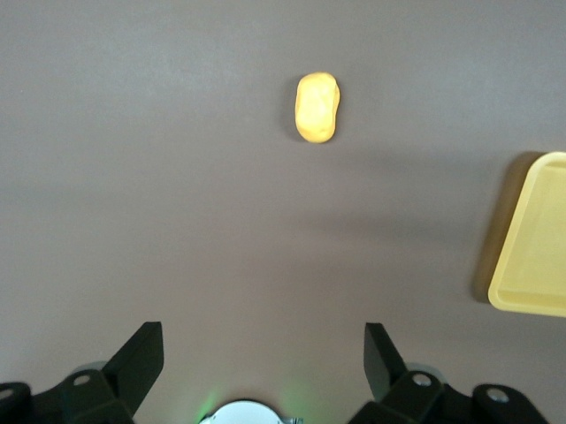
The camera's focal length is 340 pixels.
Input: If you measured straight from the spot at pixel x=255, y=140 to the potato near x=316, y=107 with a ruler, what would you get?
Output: Somewhere around 11.4 cm.
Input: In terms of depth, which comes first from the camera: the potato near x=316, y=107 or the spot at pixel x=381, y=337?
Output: Closer: the spot at pixel x=381, y=337
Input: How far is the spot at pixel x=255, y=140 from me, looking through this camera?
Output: 51.0 cm, roughly.
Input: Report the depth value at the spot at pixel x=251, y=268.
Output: 57.0 cm from the camera.
